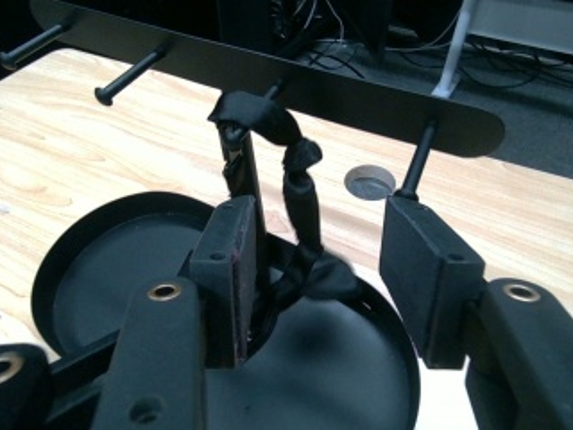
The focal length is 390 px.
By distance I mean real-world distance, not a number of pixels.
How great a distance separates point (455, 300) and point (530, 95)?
1.82 metres

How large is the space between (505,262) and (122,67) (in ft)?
1.80

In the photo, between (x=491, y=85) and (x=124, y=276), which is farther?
(x=491, y=85)

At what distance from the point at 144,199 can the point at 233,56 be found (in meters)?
0.22

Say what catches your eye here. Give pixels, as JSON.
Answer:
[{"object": "knotted black strap", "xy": [294, 192]}]

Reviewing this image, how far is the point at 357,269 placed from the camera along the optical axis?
319mm

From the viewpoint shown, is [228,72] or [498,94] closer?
[228,72]

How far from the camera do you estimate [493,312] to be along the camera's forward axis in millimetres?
65

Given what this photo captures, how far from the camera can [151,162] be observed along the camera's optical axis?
0.42 m

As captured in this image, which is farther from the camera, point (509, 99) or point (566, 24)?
point (509, 99)

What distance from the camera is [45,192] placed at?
401mm

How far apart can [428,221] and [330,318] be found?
216mm

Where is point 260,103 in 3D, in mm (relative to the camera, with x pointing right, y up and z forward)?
(-10, 44, 154)

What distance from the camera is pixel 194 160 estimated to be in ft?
1.38

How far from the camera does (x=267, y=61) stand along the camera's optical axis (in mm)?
164

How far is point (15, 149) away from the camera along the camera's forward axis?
452 mm

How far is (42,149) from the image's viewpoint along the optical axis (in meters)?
0.45

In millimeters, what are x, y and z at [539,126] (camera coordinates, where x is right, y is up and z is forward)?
(936, 327, 1426)
